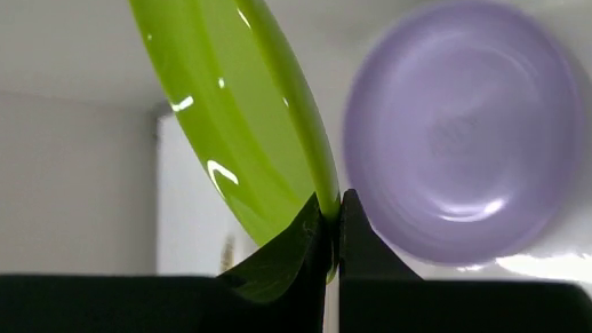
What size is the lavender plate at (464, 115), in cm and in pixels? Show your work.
Physical size ≈ 20.6 cm
Edge pixels: (426, 260), (499, 4)
Apparent size = sqrt((499 - 426)^2 + (260 - 4)^2) = 266 px
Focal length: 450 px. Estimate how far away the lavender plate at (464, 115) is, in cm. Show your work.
Depth = focal length * physical size / apparent size = 450 * 20.6 / 266 = 34.8 cm
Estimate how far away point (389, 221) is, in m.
0.38
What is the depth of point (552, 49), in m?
0.29
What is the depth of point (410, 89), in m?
0.38
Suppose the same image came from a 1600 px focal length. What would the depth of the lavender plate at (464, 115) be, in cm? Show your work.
Depth = focal length * physical size / apparent size = 1600 * 20.6 / 266 = 123.9 cm
